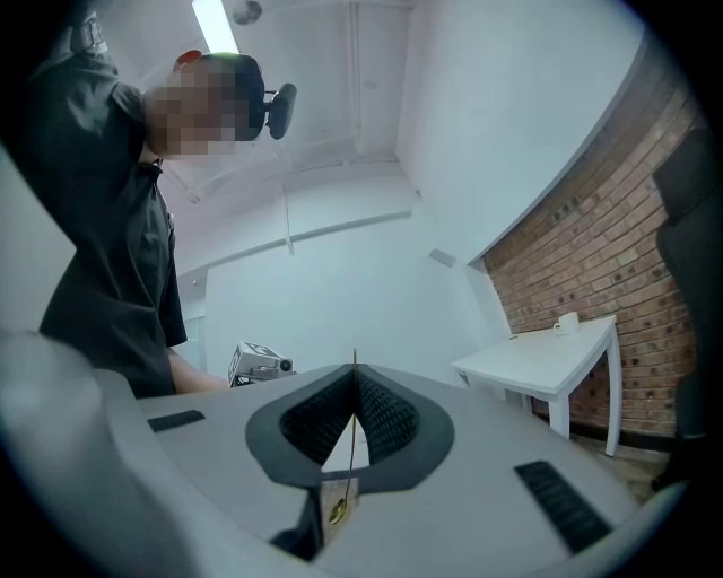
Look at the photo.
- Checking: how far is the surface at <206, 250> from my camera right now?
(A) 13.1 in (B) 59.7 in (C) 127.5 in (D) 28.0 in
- B
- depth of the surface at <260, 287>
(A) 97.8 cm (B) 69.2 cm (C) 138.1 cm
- C
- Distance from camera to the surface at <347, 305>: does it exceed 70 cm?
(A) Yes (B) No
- A
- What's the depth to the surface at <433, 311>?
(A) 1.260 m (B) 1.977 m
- A
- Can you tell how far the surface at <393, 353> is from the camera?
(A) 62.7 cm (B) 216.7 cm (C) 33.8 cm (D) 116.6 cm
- D
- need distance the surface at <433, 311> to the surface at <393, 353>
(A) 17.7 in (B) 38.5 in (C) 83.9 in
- A
